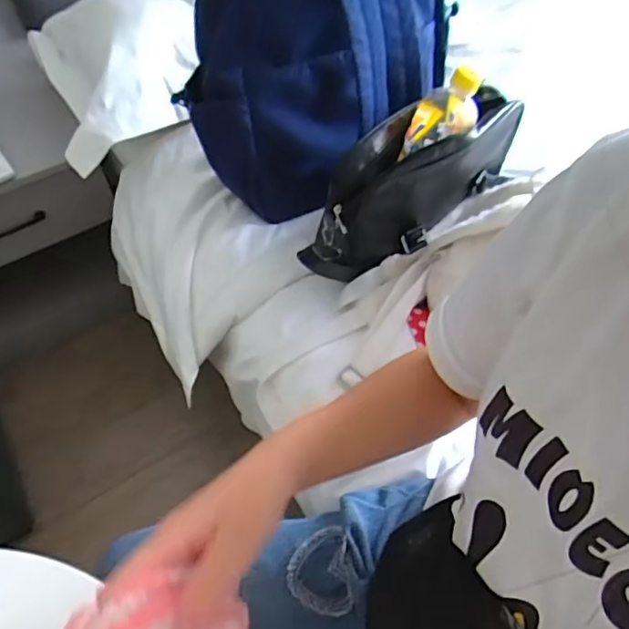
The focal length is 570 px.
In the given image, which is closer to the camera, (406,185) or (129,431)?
(406,185)

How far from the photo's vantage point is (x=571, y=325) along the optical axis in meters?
0.278

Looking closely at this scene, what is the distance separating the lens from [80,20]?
947 mm

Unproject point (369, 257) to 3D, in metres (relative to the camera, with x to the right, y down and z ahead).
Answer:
(0.068, -0.070, 0.700)

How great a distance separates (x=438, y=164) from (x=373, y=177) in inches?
2.78

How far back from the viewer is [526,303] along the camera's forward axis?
29.3cm

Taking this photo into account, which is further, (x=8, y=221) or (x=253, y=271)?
(x=8, y=221)

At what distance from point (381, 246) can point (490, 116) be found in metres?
0.189

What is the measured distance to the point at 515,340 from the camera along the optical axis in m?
0.305

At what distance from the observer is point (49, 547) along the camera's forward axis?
0.995 m

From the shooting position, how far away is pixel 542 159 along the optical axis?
1.021m

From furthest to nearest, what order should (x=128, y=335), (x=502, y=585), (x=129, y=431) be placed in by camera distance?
(x=128, y=335) > (x=129, y=431) > (x=502, y=585)

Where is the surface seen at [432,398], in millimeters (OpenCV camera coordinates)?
(89, 63, 428)

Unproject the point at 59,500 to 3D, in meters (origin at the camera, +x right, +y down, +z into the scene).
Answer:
(-0.455, 0.331, 1.016)

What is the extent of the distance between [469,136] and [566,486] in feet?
1.377

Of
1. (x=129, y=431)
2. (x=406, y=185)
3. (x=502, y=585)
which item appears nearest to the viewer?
(x=502, y=585)

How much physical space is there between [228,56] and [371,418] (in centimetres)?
47.8

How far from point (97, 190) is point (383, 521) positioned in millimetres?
821

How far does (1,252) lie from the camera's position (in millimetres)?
1047

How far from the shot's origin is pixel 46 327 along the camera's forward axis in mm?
1215

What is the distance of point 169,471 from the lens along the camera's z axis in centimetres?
109.8

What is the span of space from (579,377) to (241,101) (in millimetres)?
533

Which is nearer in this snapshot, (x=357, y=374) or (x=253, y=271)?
(x=357, y=374)
